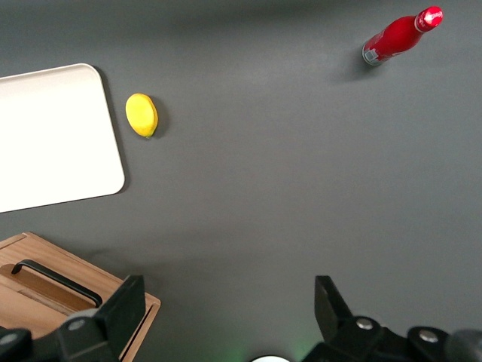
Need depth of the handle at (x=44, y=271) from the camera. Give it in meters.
Estimated at 0.536 meters.
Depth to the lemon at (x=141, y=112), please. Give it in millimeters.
It's about 558 millimeters away.
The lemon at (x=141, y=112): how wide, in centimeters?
Around 5.8 centimeters, I'd say.
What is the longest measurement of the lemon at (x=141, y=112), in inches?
I make the lemon at (x=141, y=112) about 3.3 inches.
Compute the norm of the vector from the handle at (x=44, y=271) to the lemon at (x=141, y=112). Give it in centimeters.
Roughly 34.8 centimeters in a straight line.
